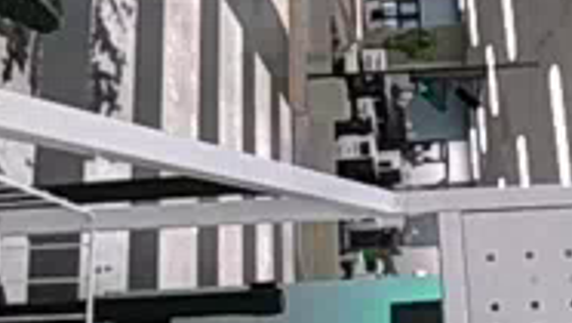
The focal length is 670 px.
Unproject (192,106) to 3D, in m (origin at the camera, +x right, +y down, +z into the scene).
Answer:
(-0.520, -0.307, 3.820)

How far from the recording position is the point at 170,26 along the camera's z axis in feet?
11.912

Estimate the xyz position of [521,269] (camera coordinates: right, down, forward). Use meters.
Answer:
(0.152, 0.070, 0.418)

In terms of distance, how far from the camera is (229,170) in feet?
1.118

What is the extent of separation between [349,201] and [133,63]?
283.7 centimetres

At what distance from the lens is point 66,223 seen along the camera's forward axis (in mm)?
491

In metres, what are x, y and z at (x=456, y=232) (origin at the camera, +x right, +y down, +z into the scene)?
(0.113, 0.047, 0.432)

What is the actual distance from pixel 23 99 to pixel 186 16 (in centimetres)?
375.7

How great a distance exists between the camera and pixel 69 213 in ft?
1.606

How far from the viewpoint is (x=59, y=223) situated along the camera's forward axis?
49.2 centimetres

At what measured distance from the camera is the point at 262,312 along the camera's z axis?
5.388ft

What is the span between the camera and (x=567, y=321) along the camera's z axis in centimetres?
40.4

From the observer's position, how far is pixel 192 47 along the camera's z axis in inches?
154.54

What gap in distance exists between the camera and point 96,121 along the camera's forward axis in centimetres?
29.3
